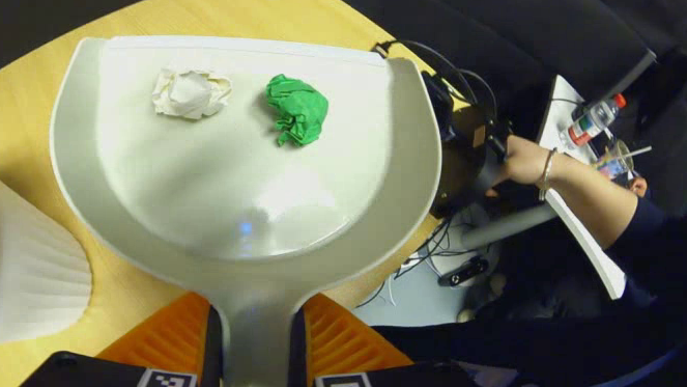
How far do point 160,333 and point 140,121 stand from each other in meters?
0.119

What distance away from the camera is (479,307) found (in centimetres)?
132.7

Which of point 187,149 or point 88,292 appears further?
point 88,292

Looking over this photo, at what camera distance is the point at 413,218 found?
15.1 cm

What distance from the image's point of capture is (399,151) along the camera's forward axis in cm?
18.1

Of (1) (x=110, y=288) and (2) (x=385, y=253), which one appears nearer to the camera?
(2) (x=385, y=253)

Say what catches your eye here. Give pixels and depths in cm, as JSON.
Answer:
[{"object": "crumpled white paper ball", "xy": [190, 92], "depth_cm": 14.5}, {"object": "cream dustpan", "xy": [231, 189], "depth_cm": 15.7}, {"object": "crumpled green paper ball", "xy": [298, 109], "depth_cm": 16.3}, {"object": "wooden desktop", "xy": [23, 107], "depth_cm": 31.6}]

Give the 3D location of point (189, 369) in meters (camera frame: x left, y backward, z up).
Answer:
(0.040, -0.077, -0.061)

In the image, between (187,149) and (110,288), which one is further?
(110,288)

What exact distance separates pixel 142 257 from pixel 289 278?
0.062 meters

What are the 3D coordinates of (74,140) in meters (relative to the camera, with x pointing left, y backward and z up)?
(0.121, -0.112, 0.025)

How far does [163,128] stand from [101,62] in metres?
0.057

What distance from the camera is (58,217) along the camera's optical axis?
0.305 m

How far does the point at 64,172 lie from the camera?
0.332 ft

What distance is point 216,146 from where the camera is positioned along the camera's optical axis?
0.157m

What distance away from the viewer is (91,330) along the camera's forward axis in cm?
28.4

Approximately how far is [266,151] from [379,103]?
7.4 centimetres

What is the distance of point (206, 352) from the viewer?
0.088m
